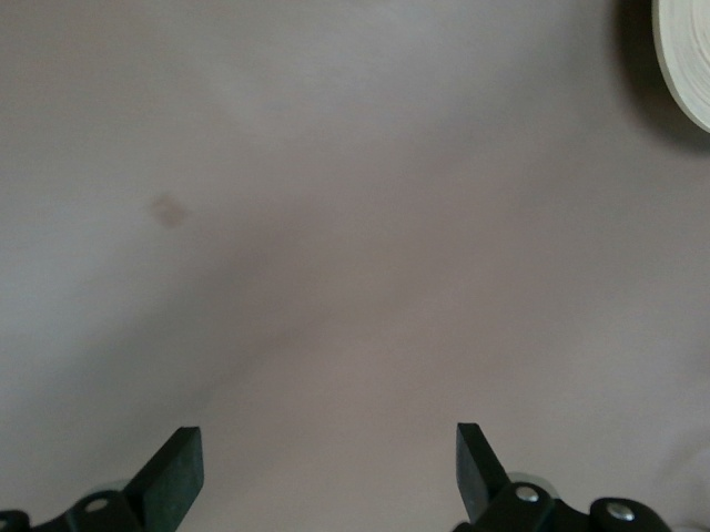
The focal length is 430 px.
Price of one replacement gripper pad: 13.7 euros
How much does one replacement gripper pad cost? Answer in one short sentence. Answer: One replacement gripper pad costs 13.7 euros.
Let me know the depth of the point at (568, 151). Answer: ~0.441 m
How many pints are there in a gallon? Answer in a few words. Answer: Eight pints
Could you work out the distance between the point at (531, 51) and the spot seen at (687, 55)? Answer: ~0.151 m
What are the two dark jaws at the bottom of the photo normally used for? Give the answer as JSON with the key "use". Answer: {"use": "gripping and picking up objects"}
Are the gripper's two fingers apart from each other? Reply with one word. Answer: Yes
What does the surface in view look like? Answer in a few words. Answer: A plain, smooth, greyish surface
